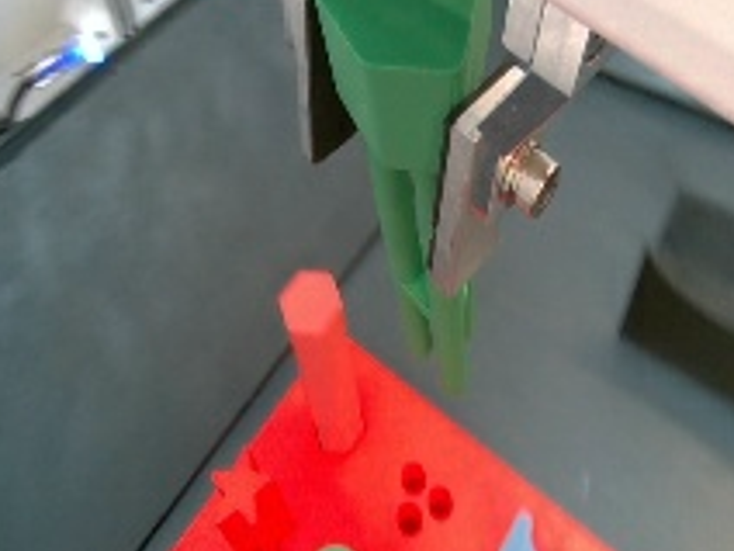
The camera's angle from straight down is 41°.
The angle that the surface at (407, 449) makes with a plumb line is 89°.
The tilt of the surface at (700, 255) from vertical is 42°.
